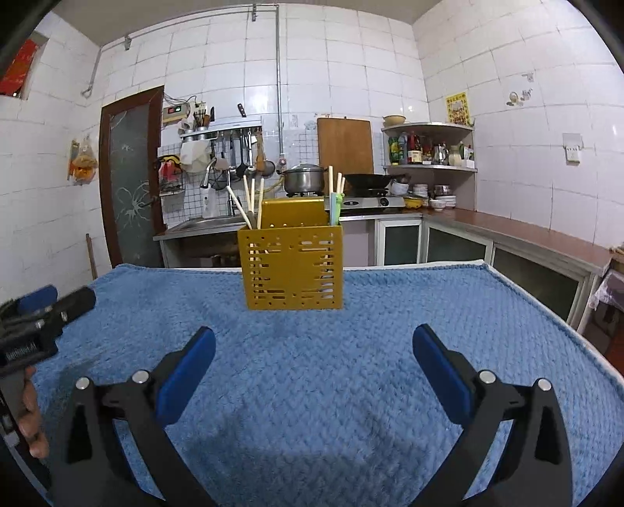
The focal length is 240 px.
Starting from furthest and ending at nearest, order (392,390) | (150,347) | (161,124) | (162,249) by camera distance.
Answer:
(161,124) > (162,249) > (150,347) > (392,390)

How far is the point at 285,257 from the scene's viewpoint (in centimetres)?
34.6

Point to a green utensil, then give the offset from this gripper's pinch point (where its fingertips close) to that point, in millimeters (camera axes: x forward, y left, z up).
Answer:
[336,203], offset (238, -37, 119)

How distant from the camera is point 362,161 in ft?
5.699

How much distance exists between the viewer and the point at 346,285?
1.466 feet

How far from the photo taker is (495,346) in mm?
229

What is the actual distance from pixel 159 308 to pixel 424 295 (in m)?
0.475

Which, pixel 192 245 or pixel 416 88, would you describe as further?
pixel 416 88

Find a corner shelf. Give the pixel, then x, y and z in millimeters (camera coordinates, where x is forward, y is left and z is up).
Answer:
(430, 167), at (1483, -842, 635)

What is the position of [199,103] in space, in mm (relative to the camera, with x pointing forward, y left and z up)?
(1367, 839, 1131)

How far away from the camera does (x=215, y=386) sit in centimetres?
21.1

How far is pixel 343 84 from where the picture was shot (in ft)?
5.105

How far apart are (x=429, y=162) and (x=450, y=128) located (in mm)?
331

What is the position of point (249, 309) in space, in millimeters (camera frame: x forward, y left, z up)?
(372, 102, -85)

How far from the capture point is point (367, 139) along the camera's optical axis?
169.9 cm

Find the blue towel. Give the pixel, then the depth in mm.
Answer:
(351, 332), 305 mm

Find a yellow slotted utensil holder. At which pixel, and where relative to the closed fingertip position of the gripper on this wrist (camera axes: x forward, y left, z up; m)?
(293,269), offset (0.221, 0.030, 0.017)

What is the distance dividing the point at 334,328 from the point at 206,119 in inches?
66.70

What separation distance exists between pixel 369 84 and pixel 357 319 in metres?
2.017

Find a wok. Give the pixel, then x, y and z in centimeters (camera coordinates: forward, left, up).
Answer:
(369, 179), at (141.1, -35.0, 47.5)

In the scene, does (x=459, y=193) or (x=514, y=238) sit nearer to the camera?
(x=514, y=238)

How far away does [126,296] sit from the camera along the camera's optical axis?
0.404 metres
